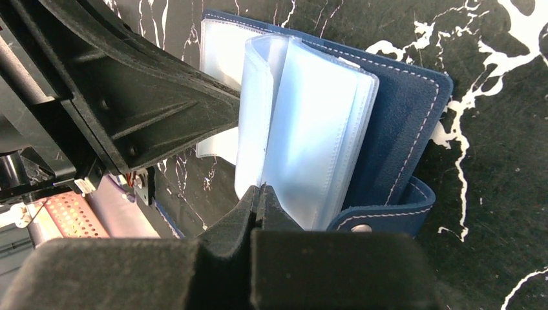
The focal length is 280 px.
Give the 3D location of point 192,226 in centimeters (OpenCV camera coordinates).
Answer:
(-9.1, 7.7, 31.3)

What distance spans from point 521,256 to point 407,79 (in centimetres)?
7.9

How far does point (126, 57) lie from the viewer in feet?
0.419

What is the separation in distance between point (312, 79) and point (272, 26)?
1.87 inches

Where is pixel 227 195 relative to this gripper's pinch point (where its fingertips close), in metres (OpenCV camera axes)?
(-0.033, 0.014, 0.090)

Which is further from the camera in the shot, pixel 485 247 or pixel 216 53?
pixel 216 53

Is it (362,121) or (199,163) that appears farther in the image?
(199,163)

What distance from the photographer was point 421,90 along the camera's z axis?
0.108m

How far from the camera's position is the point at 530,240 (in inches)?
3.94

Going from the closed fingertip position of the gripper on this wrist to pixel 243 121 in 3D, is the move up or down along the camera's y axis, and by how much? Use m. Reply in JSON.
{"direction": "up", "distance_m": 0.037}

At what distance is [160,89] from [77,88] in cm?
3.6

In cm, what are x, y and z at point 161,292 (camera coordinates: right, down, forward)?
(-1.2, 1.4, 2.9)

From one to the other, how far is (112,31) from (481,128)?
6.65 inches

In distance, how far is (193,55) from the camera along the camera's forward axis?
0.723ft

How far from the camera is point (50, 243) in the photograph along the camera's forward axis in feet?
0.108

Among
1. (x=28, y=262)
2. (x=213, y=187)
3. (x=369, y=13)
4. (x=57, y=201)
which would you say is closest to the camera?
(x=28, y=262)

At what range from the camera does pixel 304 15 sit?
14.1cm

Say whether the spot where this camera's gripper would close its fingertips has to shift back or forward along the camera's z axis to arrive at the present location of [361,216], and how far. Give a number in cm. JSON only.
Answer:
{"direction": "back", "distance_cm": 5.4}

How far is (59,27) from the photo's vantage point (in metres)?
0.118

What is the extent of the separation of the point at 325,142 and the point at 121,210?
0.531 metres

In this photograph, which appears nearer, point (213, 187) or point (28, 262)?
point (28, 262)

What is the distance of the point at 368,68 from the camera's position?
121 millimetres

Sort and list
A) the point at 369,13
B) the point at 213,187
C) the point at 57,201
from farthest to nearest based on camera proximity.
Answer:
the point at 57,201 > the point at 213,187 > the point at 369,13

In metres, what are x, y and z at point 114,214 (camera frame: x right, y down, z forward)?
(-0.336, 0.118, 0.585)

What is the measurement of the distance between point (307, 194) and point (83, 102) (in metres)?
0.115

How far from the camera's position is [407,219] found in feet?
0.327

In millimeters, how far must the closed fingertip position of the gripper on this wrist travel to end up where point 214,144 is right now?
68
